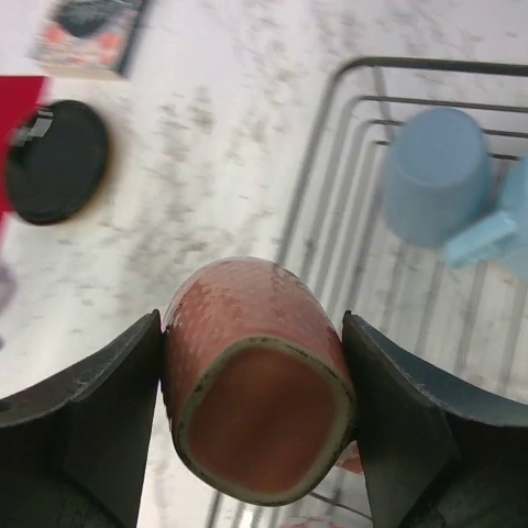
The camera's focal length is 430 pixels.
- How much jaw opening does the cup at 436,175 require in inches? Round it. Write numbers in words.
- Three inches.
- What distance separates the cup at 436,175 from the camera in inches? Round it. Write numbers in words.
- Ten inches.
